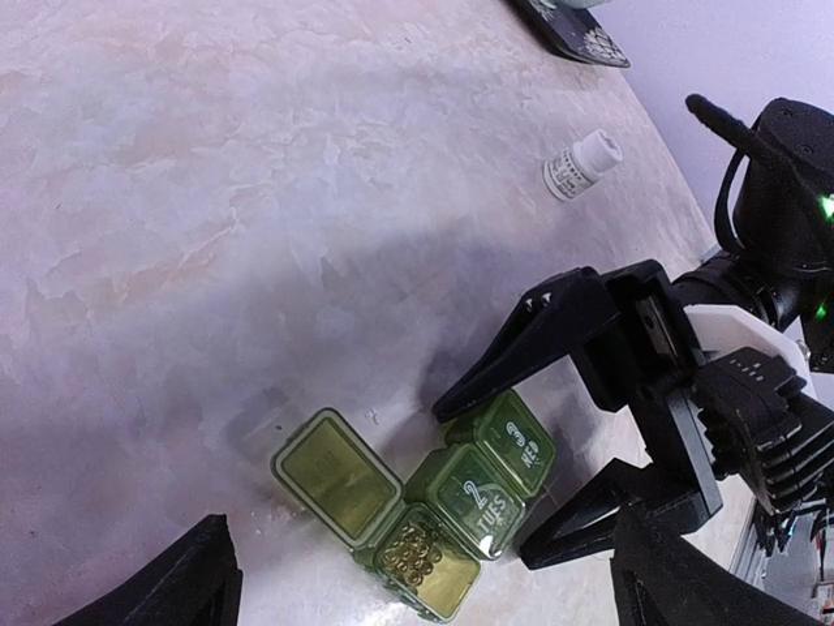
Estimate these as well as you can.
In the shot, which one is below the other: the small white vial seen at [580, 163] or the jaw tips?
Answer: The jaw tips.
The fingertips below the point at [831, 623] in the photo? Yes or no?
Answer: No.
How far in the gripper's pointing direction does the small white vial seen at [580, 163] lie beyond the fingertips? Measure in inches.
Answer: 8.6 inches.
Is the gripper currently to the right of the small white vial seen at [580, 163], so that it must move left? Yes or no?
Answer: No.
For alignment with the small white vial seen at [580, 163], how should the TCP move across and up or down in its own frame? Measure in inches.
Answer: Right: 4.0 inches, up: 2.1 inches.
